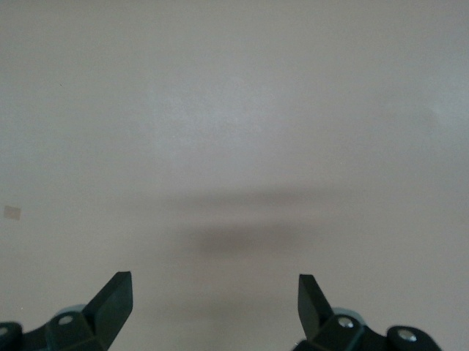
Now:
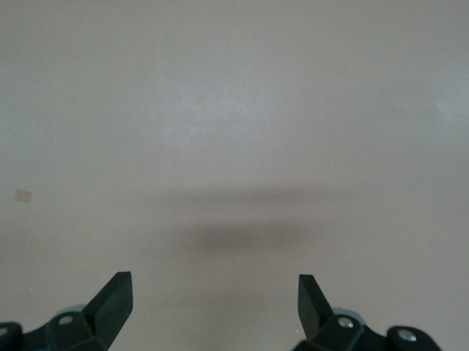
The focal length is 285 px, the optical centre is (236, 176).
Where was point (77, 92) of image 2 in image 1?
[65, 105]
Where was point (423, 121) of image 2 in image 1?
[419, 125]
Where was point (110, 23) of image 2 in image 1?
[97, 34]
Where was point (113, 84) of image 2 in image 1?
[101, 96]
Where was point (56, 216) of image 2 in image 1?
[46, 233]
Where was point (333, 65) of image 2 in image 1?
[326, 71]
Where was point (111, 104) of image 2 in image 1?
[99, 117]
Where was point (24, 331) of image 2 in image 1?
on the gripper
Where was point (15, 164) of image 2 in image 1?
[3, 180]
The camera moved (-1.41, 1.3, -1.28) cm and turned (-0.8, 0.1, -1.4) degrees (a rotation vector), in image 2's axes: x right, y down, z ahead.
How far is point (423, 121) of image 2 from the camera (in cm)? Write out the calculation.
In image 1: (419, 125)
Lens distortion: small
Corrected for the turn = (419, 125) rotated by (0.8, -0.1, 1.4) degrees = (420, 125)
Disparity in y = 125 - 121 = 4 px, too small to triangulate
Depth by eye ≈ 55.9 cm
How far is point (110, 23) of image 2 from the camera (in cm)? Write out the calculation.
In image 1: (97, 34)
Lens distortion: small
Corrected for the turn = (97, 34) rotated by (0.8, -0.1, 1.4) degrees = (99, 25)
Disparity in x = 99 - 110 = -11 px
Pixels from centre = 99 - 236 = -137 px
Depth = (focal length * move right - pixels from centre * move ahead) / disparity = (285 * (-1.41) - (-137) * (-1.28)) / (-11) = (-401.85 - 175.36) / (-11) = -577.21 / (-11) = 52.5 cm
